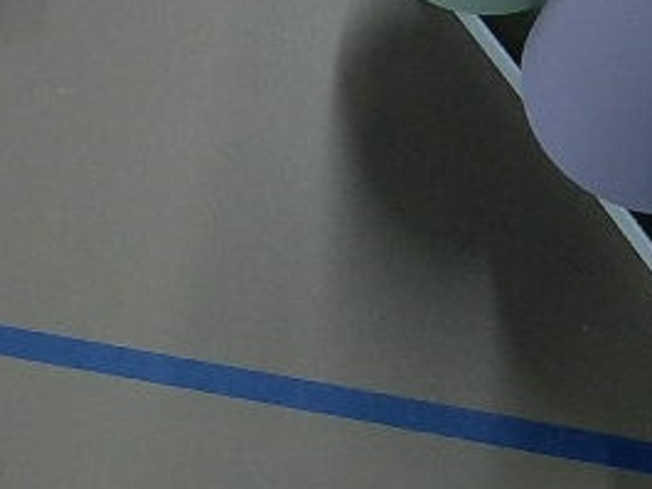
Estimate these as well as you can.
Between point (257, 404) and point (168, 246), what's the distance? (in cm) 6.2 centimeters
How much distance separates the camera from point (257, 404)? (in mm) 368 millimeters
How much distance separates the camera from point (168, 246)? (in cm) 38.4 centimeters
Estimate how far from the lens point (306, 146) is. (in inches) 15.3 inches
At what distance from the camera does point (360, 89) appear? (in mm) 393 millimeters
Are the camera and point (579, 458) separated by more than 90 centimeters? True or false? false
